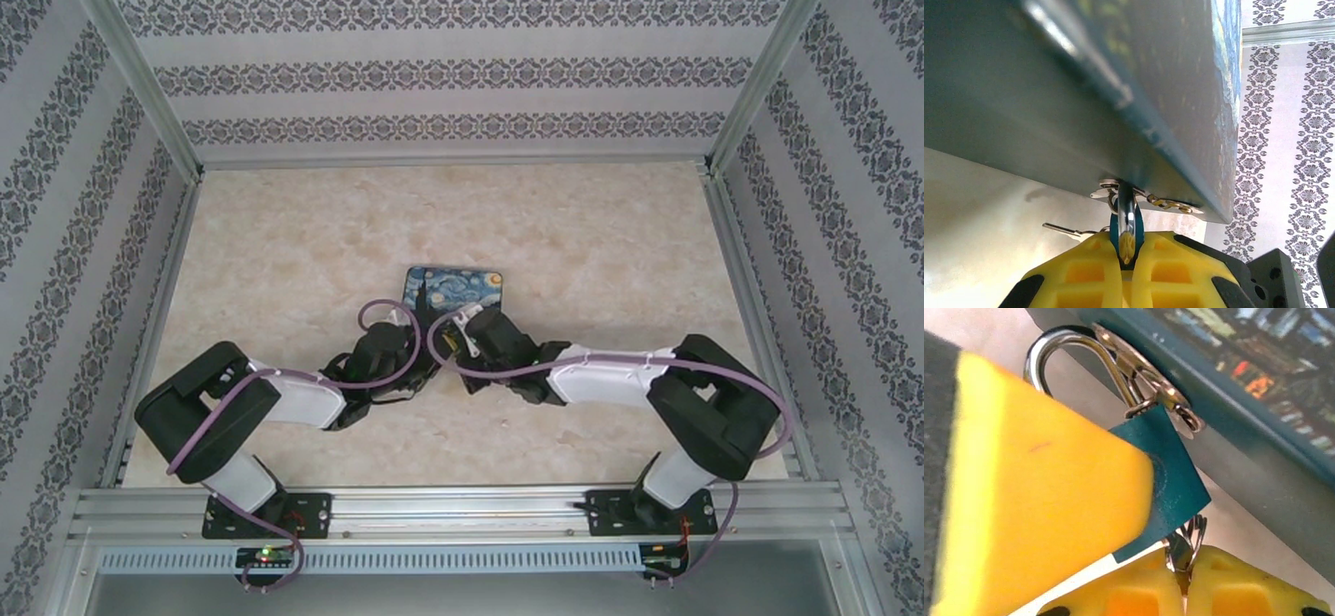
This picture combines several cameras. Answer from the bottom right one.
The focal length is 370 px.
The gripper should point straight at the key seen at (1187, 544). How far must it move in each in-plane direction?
0.000 m to the left and 0.012 m up should do it.
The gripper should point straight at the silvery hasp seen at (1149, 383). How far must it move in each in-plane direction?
0.008 m to the left and 0.049 m up should do it.
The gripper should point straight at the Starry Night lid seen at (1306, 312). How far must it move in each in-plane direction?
0.020 m to the right and 0.063 m up should do it.
